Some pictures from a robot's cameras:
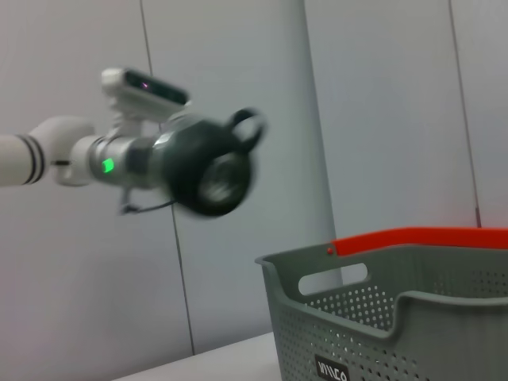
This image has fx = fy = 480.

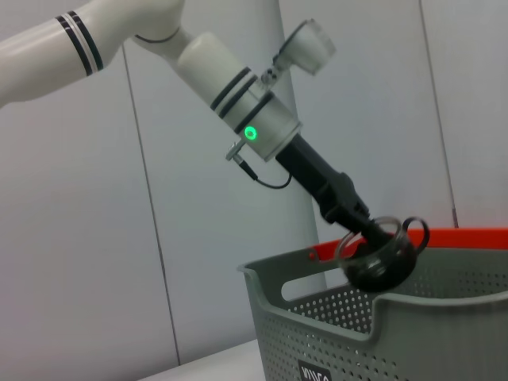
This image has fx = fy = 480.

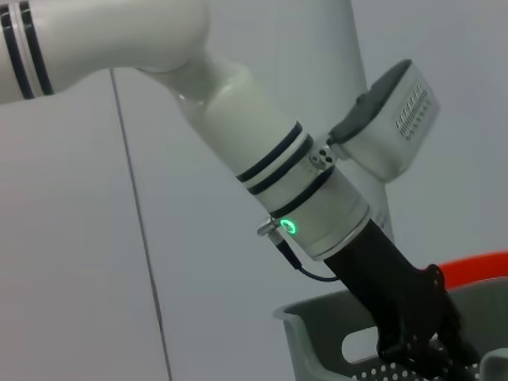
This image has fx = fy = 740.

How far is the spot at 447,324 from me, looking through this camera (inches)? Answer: 21.5 in
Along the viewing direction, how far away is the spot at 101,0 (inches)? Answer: 18.2 in
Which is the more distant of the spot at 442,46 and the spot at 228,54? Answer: The spot at 228,54
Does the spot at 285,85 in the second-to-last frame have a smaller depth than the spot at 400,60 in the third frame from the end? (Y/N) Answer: N
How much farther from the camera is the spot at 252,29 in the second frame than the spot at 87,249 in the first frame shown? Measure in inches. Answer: 6.7 in
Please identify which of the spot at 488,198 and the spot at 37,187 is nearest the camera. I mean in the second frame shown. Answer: The spot at 488,198
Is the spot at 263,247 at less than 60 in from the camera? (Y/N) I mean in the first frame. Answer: Y
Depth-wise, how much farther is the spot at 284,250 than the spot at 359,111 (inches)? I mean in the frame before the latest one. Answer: 8.7 in
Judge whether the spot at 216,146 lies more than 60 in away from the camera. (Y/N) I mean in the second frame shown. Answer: N
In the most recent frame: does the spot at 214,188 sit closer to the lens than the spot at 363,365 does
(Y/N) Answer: N
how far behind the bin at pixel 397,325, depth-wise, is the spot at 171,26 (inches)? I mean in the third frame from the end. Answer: 21.6 in
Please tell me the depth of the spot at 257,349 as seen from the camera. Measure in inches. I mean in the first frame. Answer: 32.9 in
